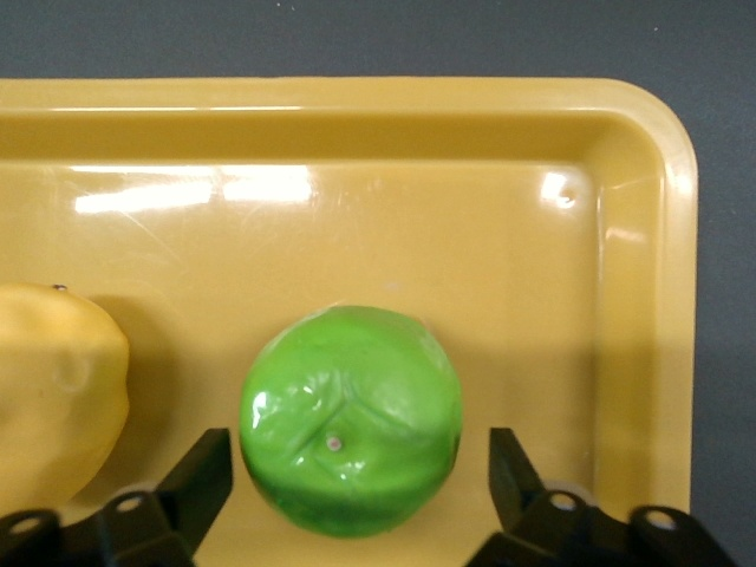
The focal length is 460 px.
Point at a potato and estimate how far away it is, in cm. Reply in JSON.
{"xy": [53, 397], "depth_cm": 14.9}
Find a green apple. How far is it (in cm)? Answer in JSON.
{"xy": [351, 421], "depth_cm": 12.5}
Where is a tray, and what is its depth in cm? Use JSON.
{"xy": [353, 131], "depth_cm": 18.1}
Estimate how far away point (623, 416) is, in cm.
18.5
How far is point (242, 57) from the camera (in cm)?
19.9
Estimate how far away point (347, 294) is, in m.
0.199
